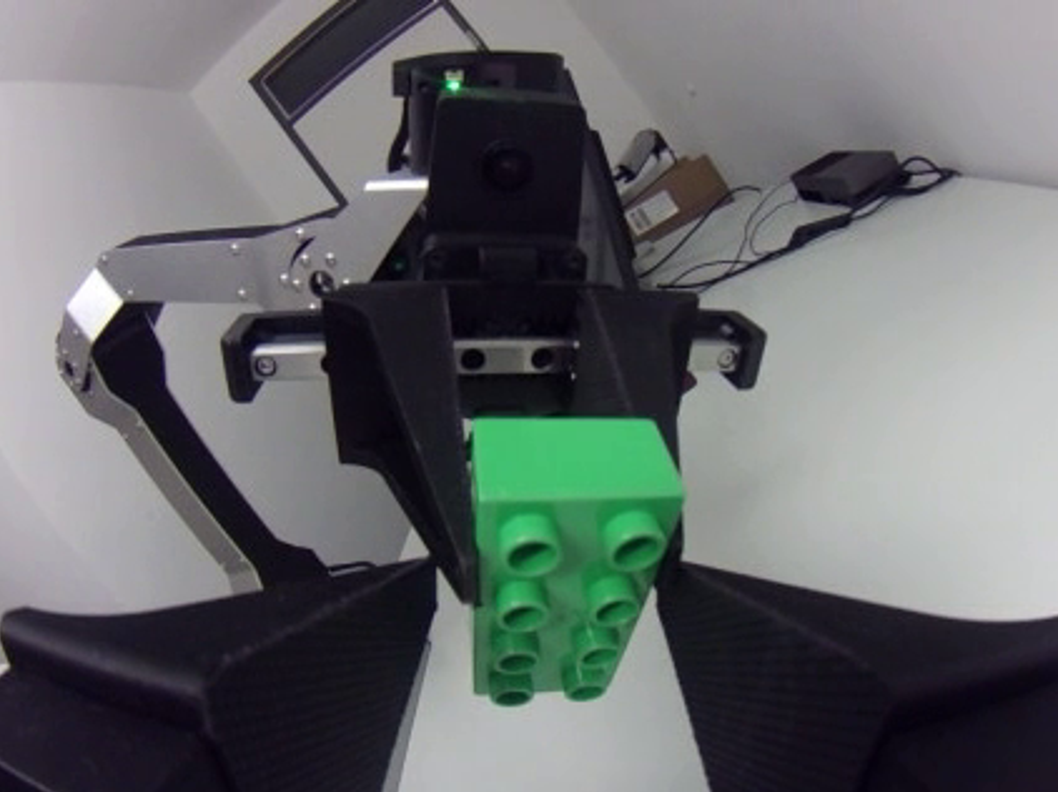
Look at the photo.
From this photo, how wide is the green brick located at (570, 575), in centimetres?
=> The green brick located at (570, 575): about 2.8 centimetres.
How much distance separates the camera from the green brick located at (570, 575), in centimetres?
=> It's 9.0 centimetres away.
